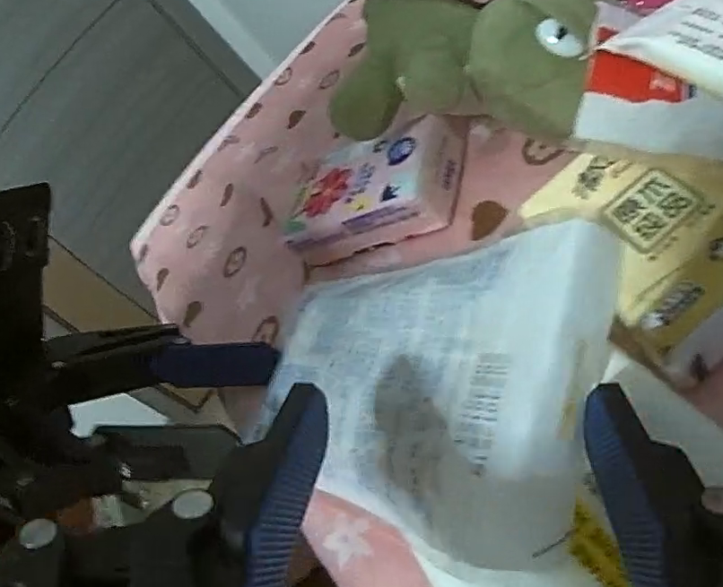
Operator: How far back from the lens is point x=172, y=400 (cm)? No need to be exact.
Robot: 164 cm
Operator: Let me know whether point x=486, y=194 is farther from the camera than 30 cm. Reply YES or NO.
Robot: NO
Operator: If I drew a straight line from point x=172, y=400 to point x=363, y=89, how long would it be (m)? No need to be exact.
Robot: 1.61 m
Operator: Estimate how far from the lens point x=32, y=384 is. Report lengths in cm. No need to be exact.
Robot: 21 cm
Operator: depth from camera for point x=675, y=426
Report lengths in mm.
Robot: 104 mm
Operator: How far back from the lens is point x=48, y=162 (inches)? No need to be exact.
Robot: 48 in
